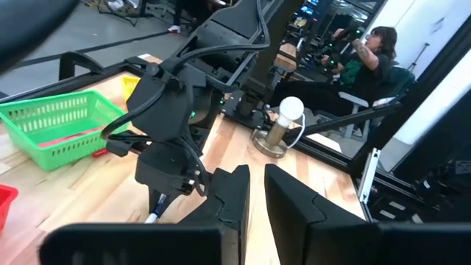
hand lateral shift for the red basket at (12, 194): left 0.244 meters
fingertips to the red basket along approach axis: 0.112 meters
